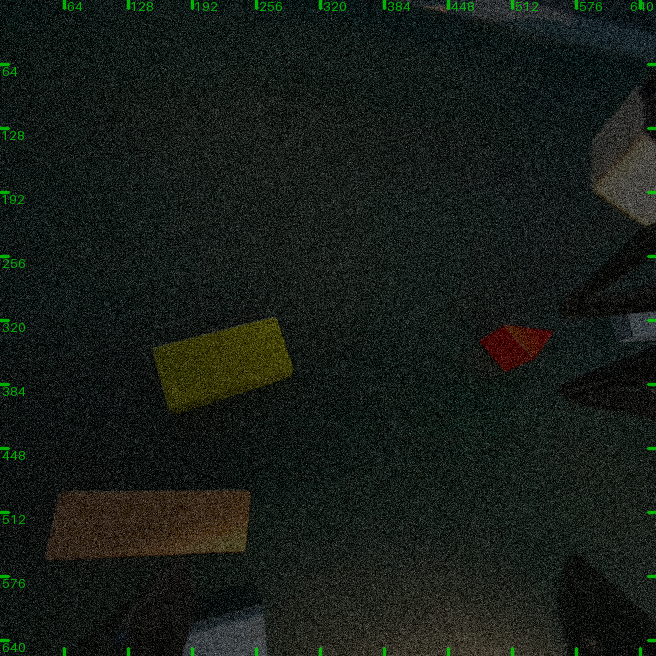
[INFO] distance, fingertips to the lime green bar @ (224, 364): 12.1 cm
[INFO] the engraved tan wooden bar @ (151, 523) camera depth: 15.9 cm
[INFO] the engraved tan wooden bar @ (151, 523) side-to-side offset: left: 9.9 cm
